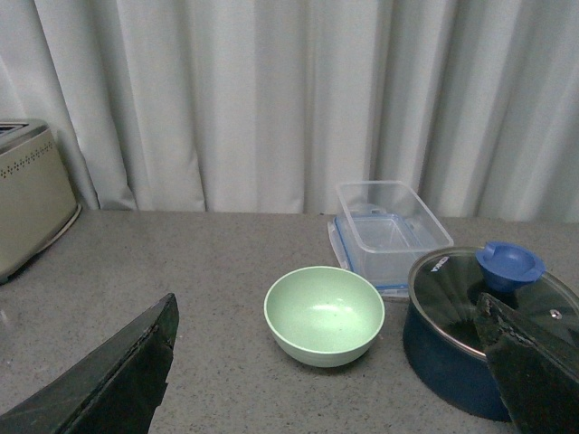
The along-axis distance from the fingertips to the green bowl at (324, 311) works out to 263 mm.
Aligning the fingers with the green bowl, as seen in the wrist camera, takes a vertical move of 258 mm down.
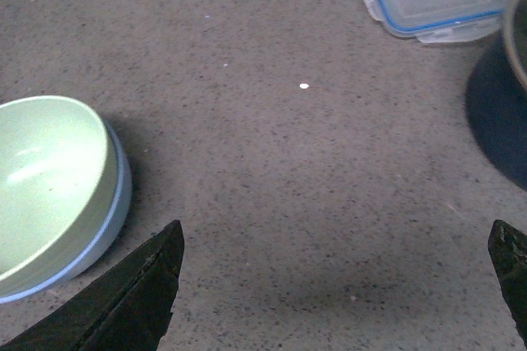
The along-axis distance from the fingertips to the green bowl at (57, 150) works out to 158 mm.
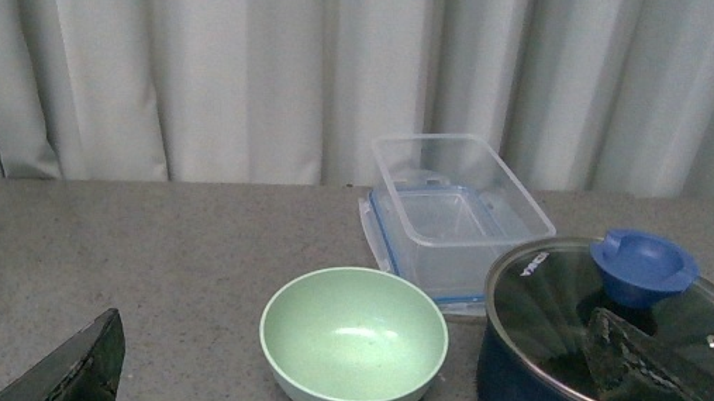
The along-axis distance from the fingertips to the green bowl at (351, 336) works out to 263 mm.
